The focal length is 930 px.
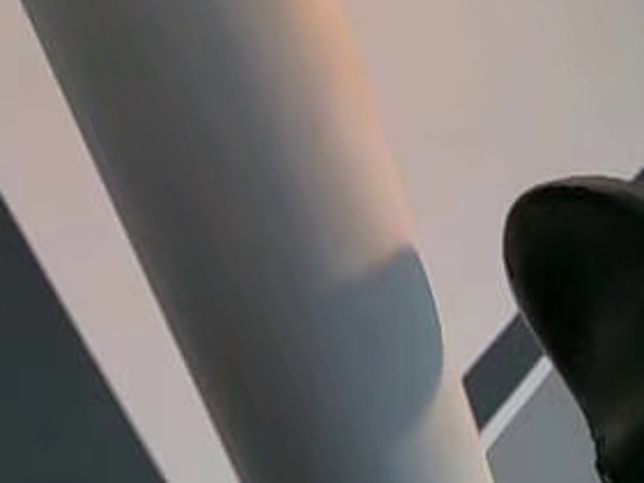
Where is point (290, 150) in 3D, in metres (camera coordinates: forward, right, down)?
(0.087, -0.003, -0.009)

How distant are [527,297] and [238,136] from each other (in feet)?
0.114

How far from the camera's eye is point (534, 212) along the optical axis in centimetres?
9.8

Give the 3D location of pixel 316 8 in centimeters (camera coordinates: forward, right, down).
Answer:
(9.0, 0.0, -2.3)

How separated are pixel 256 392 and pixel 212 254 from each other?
0.016 metres

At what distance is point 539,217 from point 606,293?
0.011 meters

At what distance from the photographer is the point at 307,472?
9.9cm

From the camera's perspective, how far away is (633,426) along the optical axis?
3.45 inches

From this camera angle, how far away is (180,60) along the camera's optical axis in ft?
0.264

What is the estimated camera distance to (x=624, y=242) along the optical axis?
0.089 meters

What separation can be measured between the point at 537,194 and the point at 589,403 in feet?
0.067

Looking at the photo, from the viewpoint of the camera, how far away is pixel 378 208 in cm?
9.6

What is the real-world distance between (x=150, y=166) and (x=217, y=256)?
1.1 centimetres

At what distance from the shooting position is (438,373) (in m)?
0.108

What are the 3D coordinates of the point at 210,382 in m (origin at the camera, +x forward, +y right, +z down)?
(0.101, -0.012, 0.015)

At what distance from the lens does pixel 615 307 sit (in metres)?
0.089

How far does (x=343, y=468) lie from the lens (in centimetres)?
9.8
